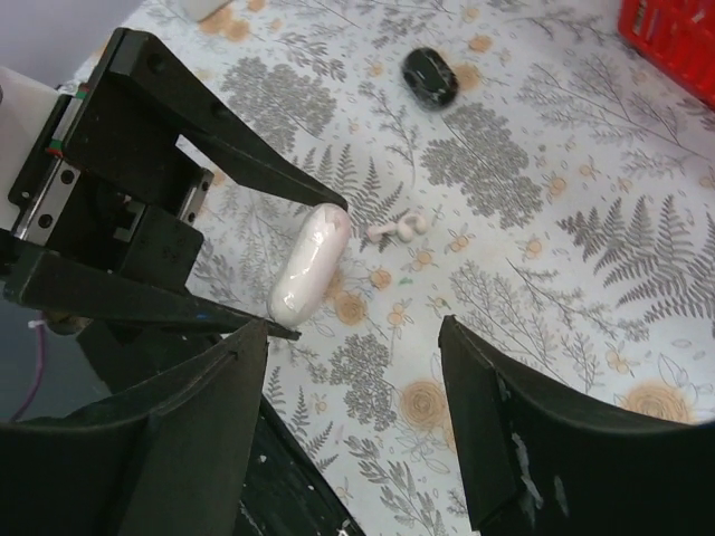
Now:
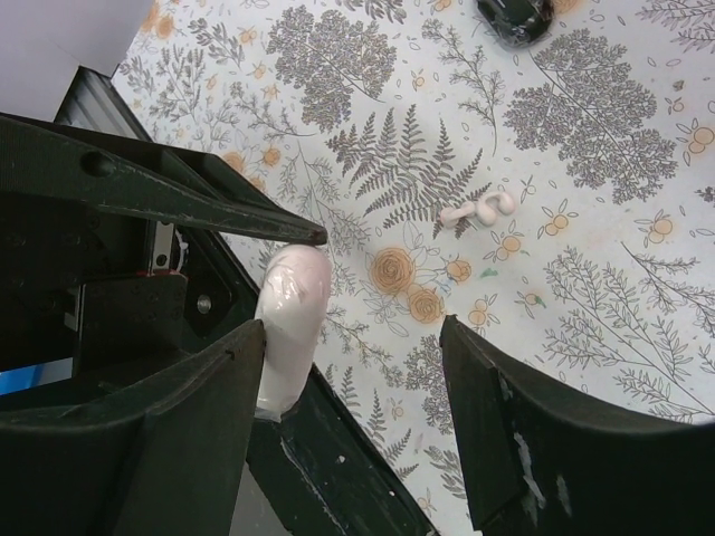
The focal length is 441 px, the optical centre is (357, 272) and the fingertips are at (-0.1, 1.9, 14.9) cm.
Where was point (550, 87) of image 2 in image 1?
[455, 141]
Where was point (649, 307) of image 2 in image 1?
[526, 307]
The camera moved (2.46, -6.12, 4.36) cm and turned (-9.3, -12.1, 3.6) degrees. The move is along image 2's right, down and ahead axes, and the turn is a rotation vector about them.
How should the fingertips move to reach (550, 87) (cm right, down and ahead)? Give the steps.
Match in image 1: (455, 141)
Lens distortion: small
Without the rotation = (455, 141) rotated by (9.3, 12.1, -3.6) degrees = (558, 34)
Shift in y = 34 - 87 = -53 px
Pixels from centre = 34 - 272 = -238 px
Depth = (focal length · move down - pixels from centre · move ahead) / shift = (441 · (-6.12) - (-238) · 4.36) / (-53) = (-2698.92 - (-1037.68)) / (-53) = -1661.24 / (-53) = 31.3 cm
Right of the camera ≈ 13.8 cm
Down from the camera ≈ -13.3 cm
Offset = (right, down, depth) - fingertips = (13.8, -13.3, 31.3) - (-0.1, 1.9, 14.9) = (13.9, -15.2, 16.4) cm
If I closed now, would that point be between the fingertips? no
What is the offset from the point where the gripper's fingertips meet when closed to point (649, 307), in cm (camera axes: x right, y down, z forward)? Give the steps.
Match in image 1: (526, 307)
Lens distortion: small
Without the rotation = (526, 307) rotated by (9.3, 12.1, -3.6) degrees = (645, 220)
Shift in y = 220 - 307 = -87 px
Pixels from centre = 220 - 272 = -52 px
Depth = (focal length · move down - pixels from centre · move ahead) / shift = (441 · (-6.12) - (-52) · 4.36) / (-87) = (-2698.92 - (-226.72)) / (-87) = -2472.2 / (-87) = 28.4 cm
Right of the camera ≈ 19.1 cm
Down from the camera ≈ 2.3 cm
Offset = (right, down, depth) - fingertips = (19.1, 2.3, 28.4) - (-0.1, 1.9, 14.9) = (19.2, 0.4, 13.5) cm
If I closed now, would that point be between the fingertips? no
